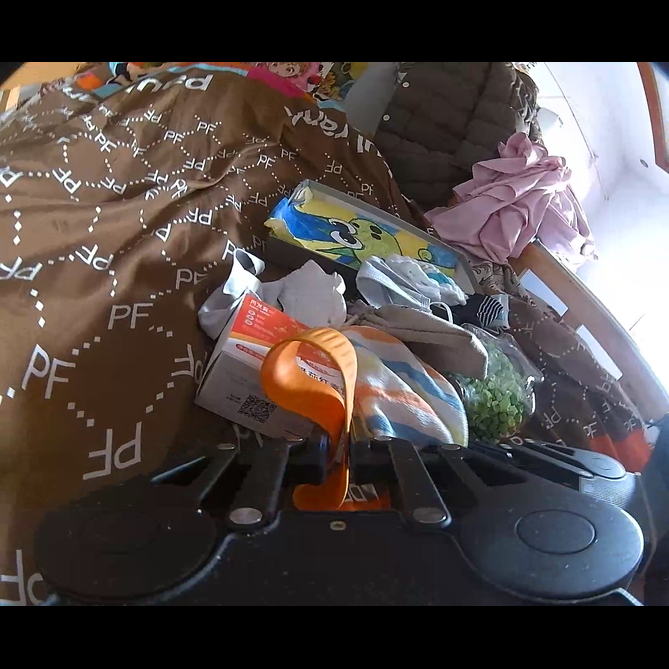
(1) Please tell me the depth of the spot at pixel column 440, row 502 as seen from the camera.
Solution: 2.5 inches.
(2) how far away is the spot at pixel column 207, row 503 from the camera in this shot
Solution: 2.5 inches.
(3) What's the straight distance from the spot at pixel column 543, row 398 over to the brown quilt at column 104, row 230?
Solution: 22.7 inches.
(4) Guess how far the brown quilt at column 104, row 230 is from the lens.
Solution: 7.4 inches.
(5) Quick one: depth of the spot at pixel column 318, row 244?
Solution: 17.5 inches.
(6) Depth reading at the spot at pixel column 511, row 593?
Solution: 1.3 inches.
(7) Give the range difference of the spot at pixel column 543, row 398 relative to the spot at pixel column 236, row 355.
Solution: 9.7 inches.
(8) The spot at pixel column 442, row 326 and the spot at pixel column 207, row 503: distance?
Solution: 8.3 inches.
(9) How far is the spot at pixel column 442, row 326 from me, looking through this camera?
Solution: 9.2 inches.
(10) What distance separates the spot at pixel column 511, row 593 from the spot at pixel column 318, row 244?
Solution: 18.1 inches.
